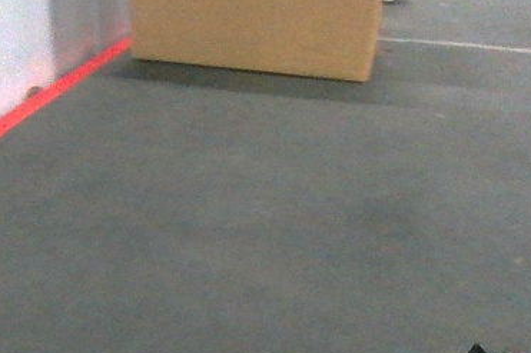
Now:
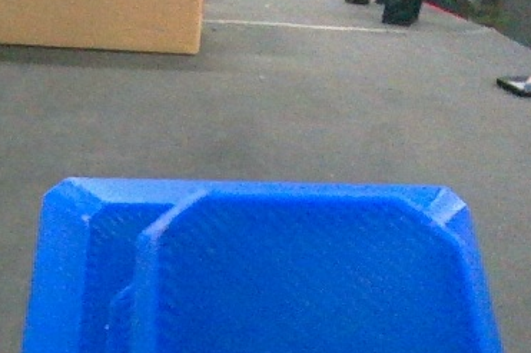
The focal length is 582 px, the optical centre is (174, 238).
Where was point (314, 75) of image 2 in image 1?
[505, 115]
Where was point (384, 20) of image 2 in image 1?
out of view
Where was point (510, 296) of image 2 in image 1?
out of view
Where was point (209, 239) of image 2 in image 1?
moved
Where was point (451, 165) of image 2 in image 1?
out of view
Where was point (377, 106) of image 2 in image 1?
out of view
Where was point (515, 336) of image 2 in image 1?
out of view
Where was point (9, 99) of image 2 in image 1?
[159, 127]
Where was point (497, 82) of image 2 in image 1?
out of view
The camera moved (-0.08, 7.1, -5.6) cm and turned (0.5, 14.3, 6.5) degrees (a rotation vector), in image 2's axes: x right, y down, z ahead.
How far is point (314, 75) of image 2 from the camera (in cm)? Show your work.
Match in image 1: (505, 115)
Lens distortion: small
Without the rotation = (505, 115) rotated by (-0.5, -14.3, -6.5) degrees = (320, 107)
Shift in y = 107 - 75 = 32 px
Pixels from centre = 107 - 238 = -131 px
Depth = (focal length * move down - pixels from centre * move ahead) / shift = (582 * 7.1 - (-131) * (-5.6)) / 32 = (4132.2 - 733.6) / 32 = 3398.6 / 32 = 106.2 cm
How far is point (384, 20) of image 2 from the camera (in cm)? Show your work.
Match in image 1: out of view, so can't triangulate
Estimated depth ≈ 154.2 cm
